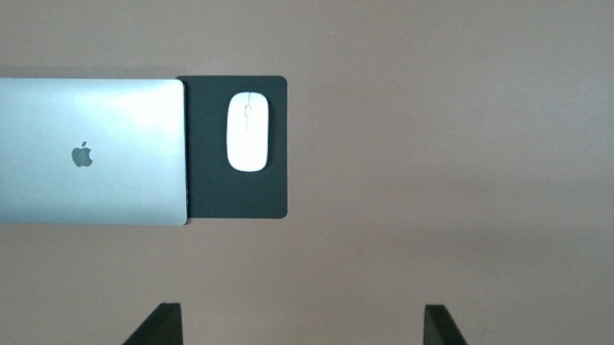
[INFO] object length the white mouse: 11 centimeters.
[INFO] distance camera to the white mouse: 58 centimeters.
[INFO] camera depth of the silver laptop: 59 centimeters.
